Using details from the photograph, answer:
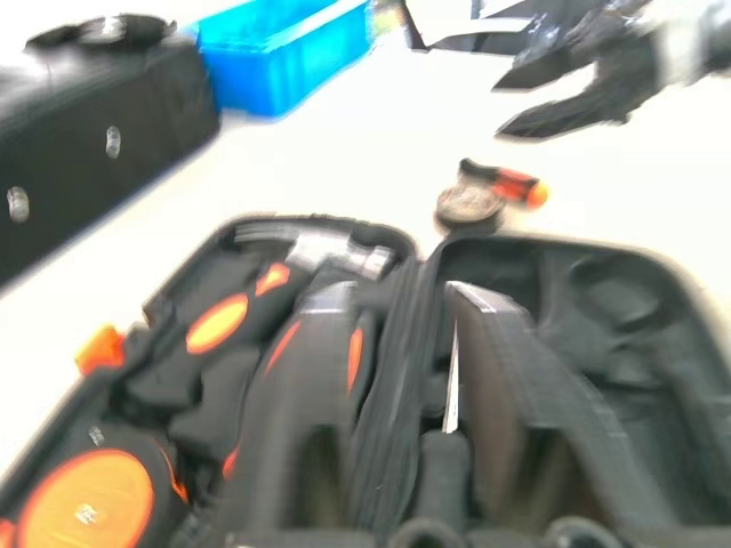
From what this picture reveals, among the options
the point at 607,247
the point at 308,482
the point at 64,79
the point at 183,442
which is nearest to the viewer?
the point at 308,482

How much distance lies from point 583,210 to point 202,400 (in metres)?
0.307

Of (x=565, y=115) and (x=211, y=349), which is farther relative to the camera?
(x=565, y=115)

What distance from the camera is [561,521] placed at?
0.064m

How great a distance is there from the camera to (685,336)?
0.720 ft

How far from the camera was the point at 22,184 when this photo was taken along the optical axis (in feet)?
1.028

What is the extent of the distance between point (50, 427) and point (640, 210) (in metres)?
0.402

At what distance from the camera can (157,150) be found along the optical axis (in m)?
0.419

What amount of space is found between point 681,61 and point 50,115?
427mm

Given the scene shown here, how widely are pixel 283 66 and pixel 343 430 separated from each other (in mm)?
536

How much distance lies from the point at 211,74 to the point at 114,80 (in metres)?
0.178

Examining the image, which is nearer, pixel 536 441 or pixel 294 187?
pixel 536 441

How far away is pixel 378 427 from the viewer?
0.188 m

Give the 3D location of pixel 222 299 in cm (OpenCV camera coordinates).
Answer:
(-8.1, 1.4, 25.6)

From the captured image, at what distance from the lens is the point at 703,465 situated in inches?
6.97

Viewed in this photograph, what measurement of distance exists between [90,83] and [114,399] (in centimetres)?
27.1

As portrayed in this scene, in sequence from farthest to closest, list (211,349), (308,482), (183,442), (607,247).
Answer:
(607,247), (211,349), (183,442), (308,482)

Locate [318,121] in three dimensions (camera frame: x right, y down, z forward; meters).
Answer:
(-0.055, -0.180, 0.525)

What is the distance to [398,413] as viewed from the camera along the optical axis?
0.633ft

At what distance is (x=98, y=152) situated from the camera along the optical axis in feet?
1.191

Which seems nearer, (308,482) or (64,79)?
(308,482)

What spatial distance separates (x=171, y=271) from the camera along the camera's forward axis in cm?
32.9

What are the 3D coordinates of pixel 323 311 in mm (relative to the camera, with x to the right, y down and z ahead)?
(-8, 6, 82)
